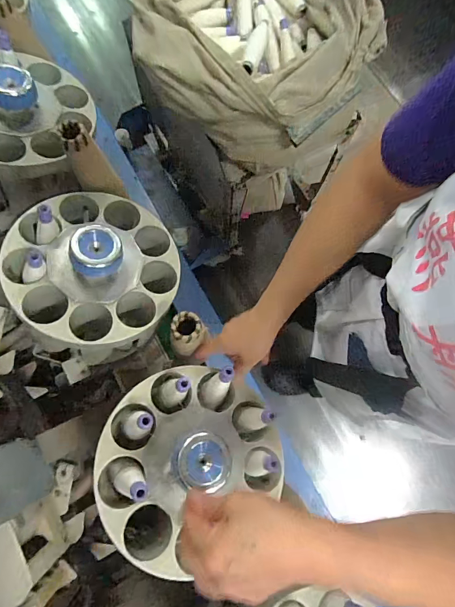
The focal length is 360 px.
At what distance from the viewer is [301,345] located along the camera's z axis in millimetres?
1300

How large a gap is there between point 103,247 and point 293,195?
100.2 centimetres

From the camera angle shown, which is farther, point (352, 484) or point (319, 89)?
point (352, 484)

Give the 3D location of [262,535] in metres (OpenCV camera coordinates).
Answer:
(0.027, 0.177, 0.280)

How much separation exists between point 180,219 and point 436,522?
1.068 metres

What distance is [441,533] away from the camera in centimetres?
29.6

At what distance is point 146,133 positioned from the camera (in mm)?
1338

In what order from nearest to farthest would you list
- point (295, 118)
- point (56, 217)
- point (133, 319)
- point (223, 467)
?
point (223, 467) < point (56, 217) < point (133, 319) < point (295, 118)

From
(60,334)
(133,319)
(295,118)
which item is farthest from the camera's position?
(295,118)

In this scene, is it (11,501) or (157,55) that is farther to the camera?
(157,55)

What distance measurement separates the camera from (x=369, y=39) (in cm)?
74.4

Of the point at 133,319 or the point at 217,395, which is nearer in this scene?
the point at 217,395

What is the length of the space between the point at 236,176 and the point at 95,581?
2.842 ft

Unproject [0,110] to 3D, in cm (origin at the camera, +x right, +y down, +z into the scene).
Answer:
(-36.8, -31.4, 57.2)

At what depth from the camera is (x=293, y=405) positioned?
1.269 metres

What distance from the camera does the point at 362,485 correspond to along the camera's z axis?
3.919 feet

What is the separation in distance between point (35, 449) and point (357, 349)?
52.2cm

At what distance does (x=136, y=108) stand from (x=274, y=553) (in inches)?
53.59

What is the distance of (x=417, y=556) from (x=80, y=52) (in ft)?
6.159

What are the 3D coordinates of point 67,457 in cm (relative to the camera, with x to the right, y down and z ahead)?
(-27.7, 26.5, 62.6)

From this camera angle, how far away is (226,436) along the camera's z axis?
51.1 cm

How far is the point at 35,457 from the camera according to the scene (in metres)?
0.569

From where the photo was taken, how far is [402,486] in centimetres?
114.6
